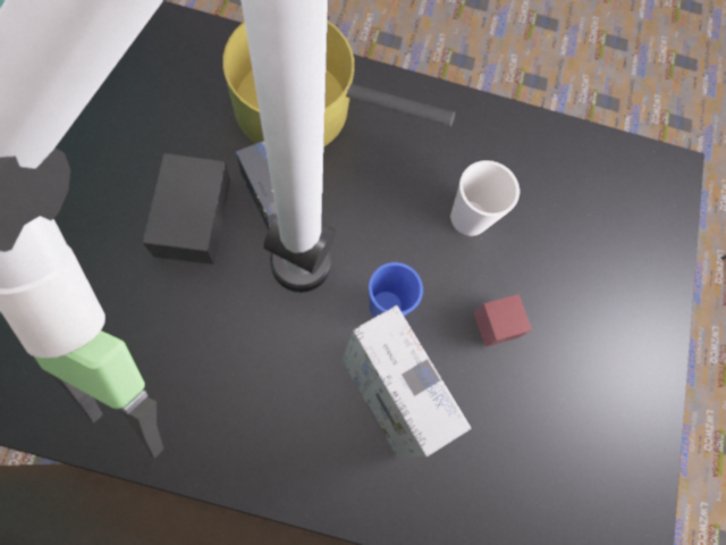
Input: Camera distance of the cup seen at (483, 194) (cm)? Digits only.
Output: 95.1
Input: How far does the point at (61, 67) sit from the cube seen at (501, 320) (cm)? Digits only.
Output: 69.9
Input: closer to camera: the point at (641, 182) or the point at (61, 67)?
Output: point at (61, 67)
Input: How far do you reckon the point at (641, 182) is from the point at (313, 418) (cm)? Digits only.
Output: 69.6
Input: Would the box seen at (402, 386) be more than 100 centimeters from the camera in this shot? Reply YES or NO.
Output: NO
Input: Measure the cup seen at (483, 194) to the point at (256, 115), straight line. Measure in cm. Digits only.
Output: 38.0
Input: Can you tell if the cube seen at (501, 320) is more than 200 centimeters away from the camera? Reply YES or NO.
Output: NO
Input: what depth is the point at (256, 115) at
Measure in cm. Digits only.
Output: 88.0
